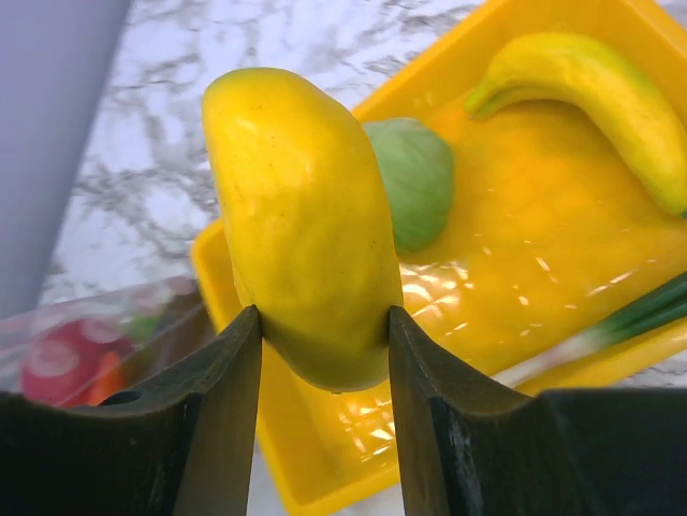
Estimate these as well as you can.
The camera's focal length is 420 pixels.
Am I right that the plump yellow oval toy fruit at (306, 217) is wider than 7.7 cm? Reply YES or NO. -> NO
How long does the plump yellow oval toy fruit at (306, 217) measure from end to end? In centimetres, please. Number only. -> 11.2
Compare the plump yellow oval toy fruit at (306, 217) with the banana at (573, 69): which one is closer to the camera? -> plump yellow oval toy fruit
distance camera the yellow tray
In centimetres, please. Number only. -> 35.0
